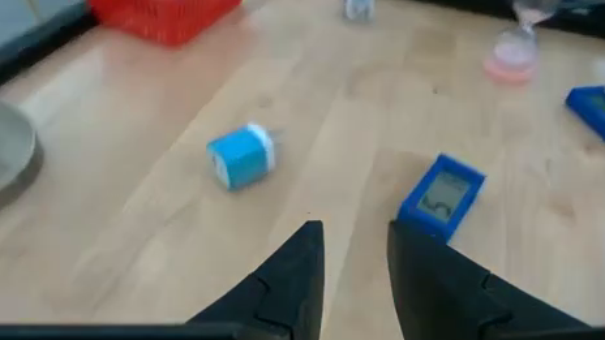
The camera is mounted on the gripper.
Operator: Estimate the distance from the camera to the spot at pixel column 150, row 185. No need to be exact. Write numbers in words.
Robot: Twenty-eight centimetres.
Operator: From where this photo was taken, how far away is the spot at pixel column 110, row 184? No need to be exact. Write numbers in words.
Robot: Twenty-eight centimetres.
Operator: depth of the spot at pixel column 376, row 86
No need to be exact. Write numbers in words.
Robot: Thirty-seven centimetres.
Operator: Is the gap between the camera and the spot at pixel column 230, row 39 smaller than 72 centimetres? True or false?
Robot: True.
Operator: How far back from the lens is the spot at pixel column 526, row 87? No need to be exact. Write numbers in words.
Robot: Thirty-eight centimetres.
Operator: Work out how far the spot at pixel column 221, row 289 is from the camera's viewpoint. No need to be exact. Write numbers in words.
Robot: Twenty-three centimetres.
